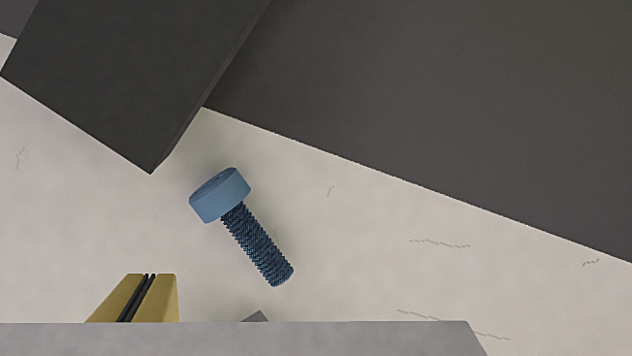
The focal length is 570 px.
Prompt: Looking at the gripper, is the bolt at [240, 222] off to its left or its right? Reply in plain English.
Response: Compared with the jaws, the bolt at [240, 222] is off to the right.

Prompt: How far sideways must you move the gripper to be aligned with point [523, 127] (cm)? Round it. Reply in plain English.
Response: The off-center distance of point [523, 127] from the gripper centerline is 11 cm to the right.

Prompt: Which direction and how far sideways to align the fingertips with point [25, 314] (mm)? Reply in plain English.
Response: Seen from the wrist camera, point [25, 314] is offset from the fingertips by 68 mm to the left.

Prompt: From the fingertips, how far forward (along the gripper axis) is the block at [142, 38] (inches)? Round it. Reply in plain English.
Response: In the gripper's forward direction, the gap from the tips to the block at [142, 38] measures 2 in.

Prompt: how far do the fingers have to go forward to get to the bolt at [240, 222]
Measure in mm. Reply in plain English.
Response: Depth-wise, along the approach, the bolt at [240, 222] lies in front of the fingers by 62 mm.

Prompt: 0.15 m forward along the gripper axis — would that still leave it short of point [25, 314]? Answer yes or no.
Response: No

